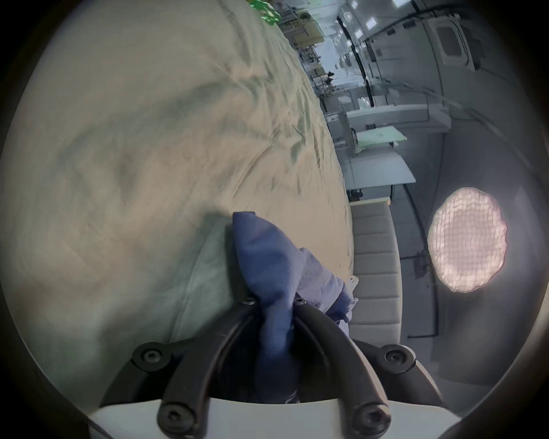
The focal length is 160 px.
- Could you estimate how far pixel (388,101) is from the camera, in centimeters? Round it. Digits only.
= 437
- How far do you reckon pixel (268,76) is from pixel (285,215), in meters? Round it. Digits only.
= 0.27
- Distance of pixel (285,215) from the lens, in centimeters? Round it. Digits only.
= 22
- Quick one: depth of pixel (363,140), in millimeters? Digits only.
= 3335
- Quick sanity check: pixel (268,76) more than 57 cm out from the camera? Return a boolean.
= false
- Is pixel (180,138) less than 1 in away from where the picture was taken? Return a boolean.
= false
